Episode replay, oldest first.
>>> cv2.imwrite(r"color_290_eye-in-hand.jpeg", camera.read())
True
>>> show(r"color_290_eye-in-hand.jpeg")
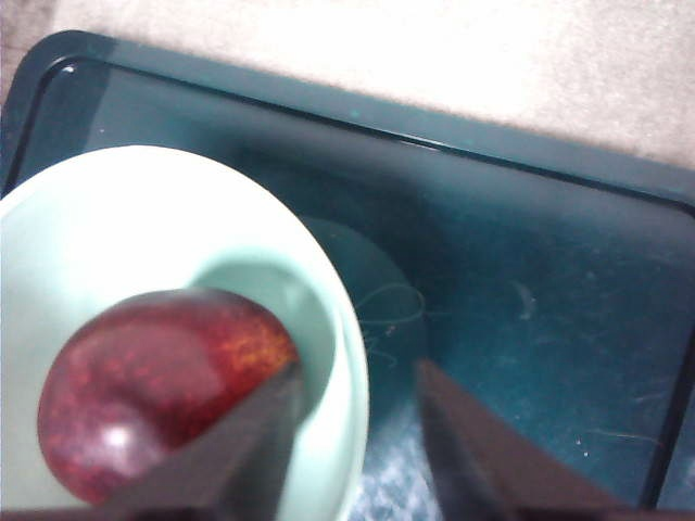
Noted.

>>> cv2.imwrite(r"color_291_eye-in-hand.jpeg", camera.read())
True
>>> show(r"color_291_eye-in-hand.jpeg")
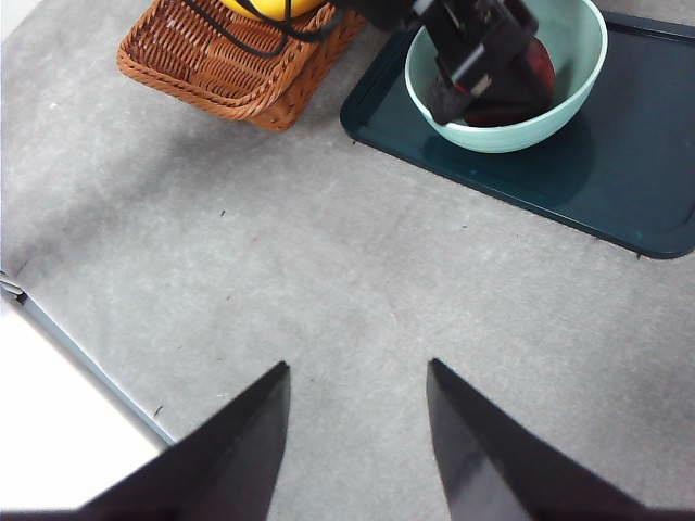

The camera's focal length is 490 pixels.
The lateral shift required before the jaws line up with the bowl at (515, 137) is 9 centimeters to the right.
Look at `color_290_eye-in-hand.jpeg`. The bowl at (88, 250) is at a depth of 14 centimeters.
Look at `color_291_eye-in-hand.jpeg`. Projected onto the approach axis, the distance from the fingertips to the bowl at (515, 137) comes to 19 centimeters.
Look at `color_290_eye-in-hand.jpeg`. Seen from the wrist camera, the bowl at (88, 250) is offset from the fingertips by 8 centimeters to the left.
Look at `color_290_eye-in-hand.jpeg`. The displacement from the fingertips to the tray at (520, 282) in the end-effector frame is 5 centimeters to the right, 1 centimeter up and 3 centimeters forward.
